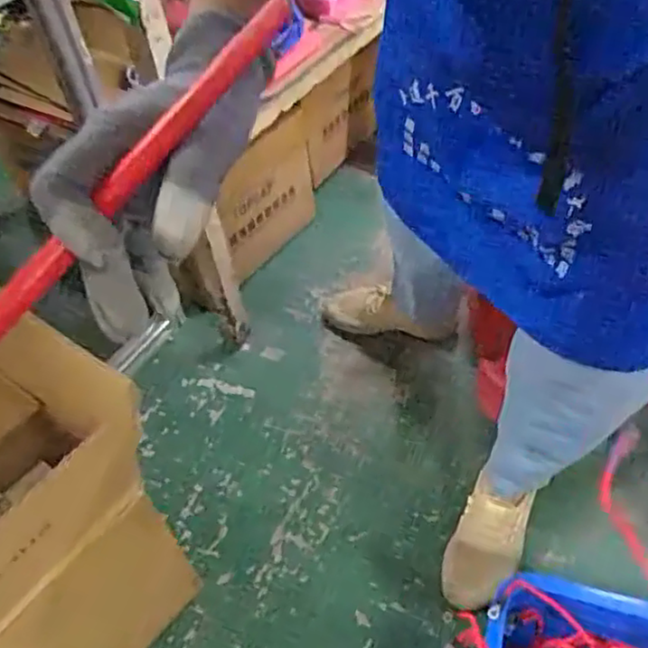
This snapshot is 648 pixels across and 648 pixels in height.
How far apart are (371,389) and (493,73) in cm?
70.9

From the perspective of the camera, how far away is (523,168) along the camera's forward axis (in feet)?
1.837

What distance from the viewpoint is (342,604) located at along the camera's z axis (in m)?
0.927

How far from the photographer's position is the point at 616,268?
1.824ft

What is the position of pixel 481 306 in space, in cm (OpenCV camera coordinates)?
(25.8, -2.9, 108.5)

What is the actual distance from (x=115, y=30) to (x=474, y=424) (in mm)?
835

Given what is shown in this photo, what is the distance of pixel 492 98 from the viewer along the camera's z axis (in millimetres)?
537

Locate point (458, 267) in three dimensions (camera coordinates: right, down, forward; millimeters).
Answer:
(146, -61, 720)

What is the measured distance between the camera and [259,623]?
2.984ft

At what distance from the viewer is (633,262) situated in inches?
21.55

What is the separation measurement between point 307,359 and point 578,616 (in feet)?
2.134

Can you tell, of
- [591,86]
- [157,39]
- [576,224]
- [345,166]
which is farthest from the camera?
[345,166]

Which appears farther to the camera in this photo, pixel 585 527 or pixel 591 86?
pixel 585 527

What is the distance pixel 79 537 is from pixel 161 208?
0.494 m

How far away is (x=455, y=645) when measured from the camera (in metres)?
0.730

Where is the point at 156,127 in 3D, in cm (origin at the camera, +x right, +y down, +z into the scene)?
(-7.4, -8.8, 30.0)

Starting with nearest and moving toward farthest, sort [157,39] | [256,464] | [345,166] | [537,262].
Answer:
[537,262] → [157,39] → [256,464] → [345,166]

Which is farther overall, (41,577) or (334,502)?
(334,502)

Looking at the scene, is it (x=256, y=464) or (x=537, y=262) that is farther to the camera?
(x=256, y=464)

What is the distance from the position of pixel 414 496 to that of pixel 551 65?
2.321ft

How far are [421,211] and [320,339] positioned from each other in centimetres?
54.0

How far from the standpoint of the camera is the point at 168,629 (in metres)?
0.906

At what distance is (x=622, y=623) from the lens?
72.8 centimetres
